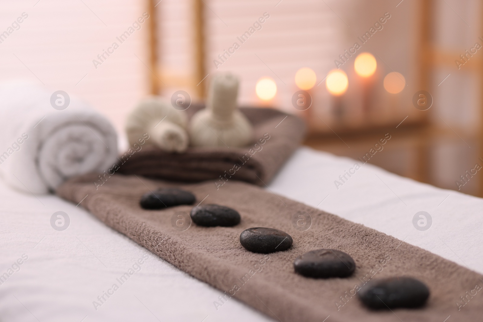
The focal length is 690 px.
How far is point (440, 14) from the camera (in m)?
1.918
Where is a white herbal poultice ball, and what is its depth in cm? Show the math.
Location: (221, 117)
Endpoints: (217, 146), (228, 73)
Apparent span = √((228 - 217)² + (146 - 73)²) = 74 px
True span ≈ 12.7 cm
Distance from the camera = focal length · true span / apparent span = 690 · 12.7 / 74 = 118.4 cm
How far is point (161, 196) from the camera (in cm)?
99.2
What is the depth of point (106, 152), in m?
1.139
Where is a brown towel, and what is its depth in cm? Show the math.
Location: (226, 157)
Endpoints: (120, 172), (303, 137)
Apparent span = √((303 - 120)² + (172 - 137)²) = 186 px
True span ≈ 30.6 cm
Distance from the camera = focal length · true span / apparent span = 690 · 30.6 / 186 = 113.5 cm
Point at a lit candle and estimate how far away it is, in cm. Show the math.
Location: (366, 74)
Endpoints: (365, 52), (367, 115)
Apparent span = √((367 - 365)² + (115 - 52)²) = 63 px
True span ≈ 16.0 cm
Distance from the camera = focal length · true span / apparent span = 690 · 16.0 / 63 = 175.2 cm
